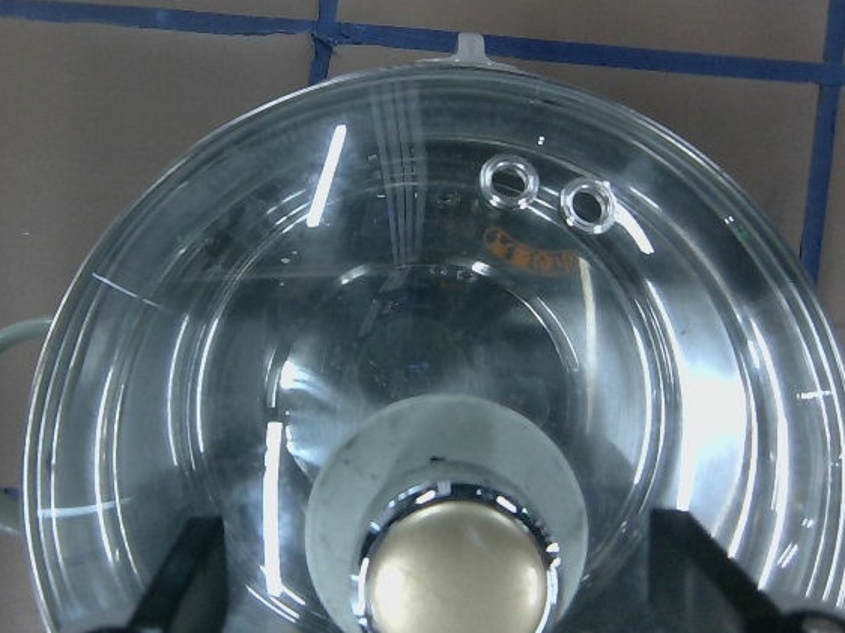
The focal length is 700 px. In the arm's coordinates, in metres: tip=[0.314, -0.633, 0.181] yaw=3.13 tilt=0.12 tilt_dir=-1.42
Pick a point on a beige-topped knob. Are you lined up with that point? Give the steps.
Beige-topped knob: pixel (460, 576)
Going straight down, the gripper lands at: (433, 531)
Offset right in the picture ≈ 0.004 m
Offset up in the picture ≈ -0.004 m
Picture right, in the arm's axes = (cos(yaw), sin(yaw)) = (cos(3.13), sin(3.13)) = (-1.000, 0.012)
Picture up, in the arm's axes = (-sin(yaw), cos(yaw)) = (-0.012, -1.000)
Move = offset right × picture right + offset up × picture up = 0.004 × (-1.000, 0.012) + (-0.004) × (-0.012, -1.000) = (-0.004, 0.004) m
Goal = tip + move = (0.314, -0.633) + (-0.004, 0.004) = (0.310, -0.629) m
Distance to move = √((-0.004)² + 0.004²) = 0.006 m
Lined up (within 0.02 m)? 0.006 < 0.02, so yes
